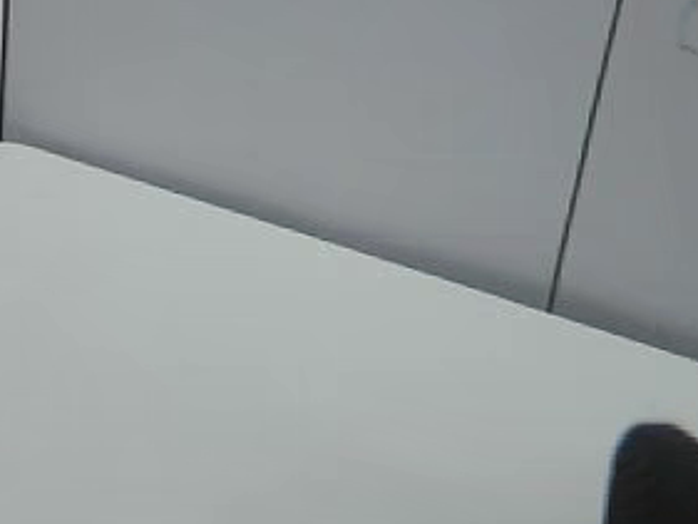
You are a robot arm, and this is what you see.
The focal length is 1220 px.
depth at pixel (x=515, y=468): 22 inches
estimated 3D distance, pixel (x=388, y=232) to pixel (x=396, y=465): 9 inches
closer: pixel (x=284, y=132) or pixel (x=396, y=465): Pixel (x=396, y=465)
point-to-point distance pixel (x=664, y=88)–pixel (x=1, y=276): 14 inches
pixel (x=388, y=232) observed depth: 29 inches
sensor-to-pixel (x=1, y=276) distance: 25 inches
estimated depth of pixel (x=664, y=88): 26 inches
